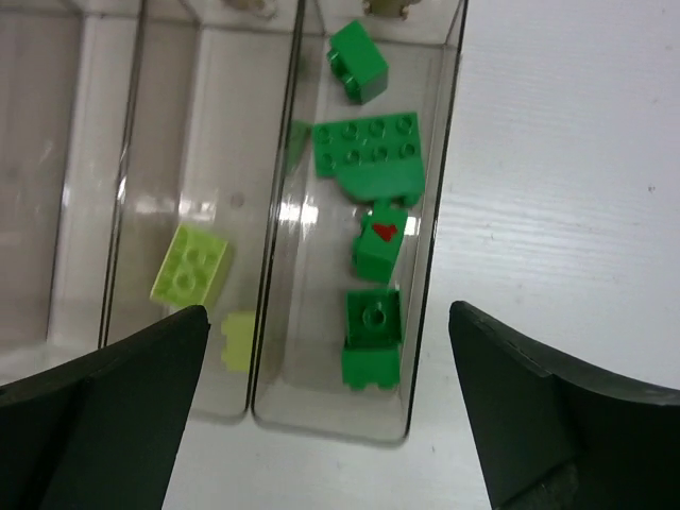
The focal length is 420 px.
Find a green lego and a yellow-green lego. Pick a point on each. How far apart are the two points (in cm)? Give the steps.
Green lego: pixel (357, 63), depth ~ 22.8 cm
Yellow-green lego: pixel (239, 323), depth ~ 23.2 cm
Difference across the image ~ 15.7 cm
Depth difference = 23.2 - 22.8 = 0.4 cm
Straight-line distance = sqrt(difference across the image**2 + depth difference**2) = sqrt(15.7**2 + 0.4**2) = 15.7 cm
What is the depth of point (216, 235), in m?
0.27
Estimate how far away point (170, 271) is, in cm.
24.4
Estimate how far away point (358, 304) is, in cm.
24.2
